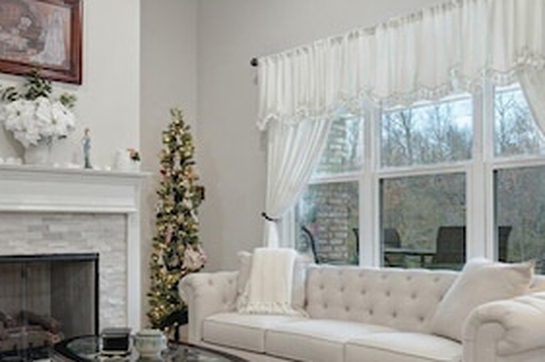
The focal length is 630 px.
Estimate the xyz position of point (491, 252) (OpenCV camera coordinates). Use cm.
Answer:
(141, 49, 431)

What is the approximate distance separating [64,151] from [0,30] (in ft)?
3.20

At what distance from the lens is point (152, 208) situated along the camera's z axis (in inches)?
234

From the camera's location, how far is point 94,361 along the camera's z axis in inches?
108

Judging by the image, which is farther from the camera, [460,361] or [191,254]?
[191,254]

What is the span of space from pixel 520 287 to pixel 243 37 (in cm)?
353

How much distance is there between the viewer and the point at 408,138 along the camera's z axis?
15.9 feet

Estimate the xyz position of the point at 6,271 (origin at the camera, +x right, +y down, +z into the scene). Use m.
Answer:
(-1.97, 0.67, 4.38)

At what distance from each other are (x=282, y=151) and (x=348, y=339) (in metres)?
2.28

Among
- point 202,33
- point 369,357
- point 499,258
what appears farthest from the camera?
point 202,33

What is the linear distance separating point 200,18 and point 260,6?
912 mm

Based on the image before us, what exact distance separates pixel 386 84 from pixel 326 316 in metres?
1.72

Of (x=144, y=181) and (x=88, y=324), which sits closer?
(x=88, y=324)

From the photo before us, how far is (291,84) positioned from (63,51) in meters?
1.88

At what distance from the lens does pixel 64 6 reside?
4743mm

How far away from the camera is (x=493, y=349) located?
2934mm

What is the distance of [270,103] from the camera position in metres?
5.55

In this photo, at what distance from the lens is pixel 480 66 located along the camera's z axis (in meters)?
4.23

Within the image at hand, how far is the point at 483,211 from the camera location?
4.34 m

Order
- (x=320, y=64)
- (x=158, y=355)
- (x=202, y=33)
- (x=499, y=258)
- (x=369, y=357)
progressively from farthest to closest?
(x=202, y=33)
(x=320, y=64)
(x=499, y=258)
(x=369, y=357)
(x=158, y=355)

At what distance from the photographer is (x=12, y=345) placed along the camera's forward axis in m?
4.33

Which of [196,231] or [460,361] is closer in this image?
[460,361]

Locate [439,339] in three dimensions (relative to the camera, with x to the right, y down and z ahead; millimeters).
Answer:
(891, 872, 3486)
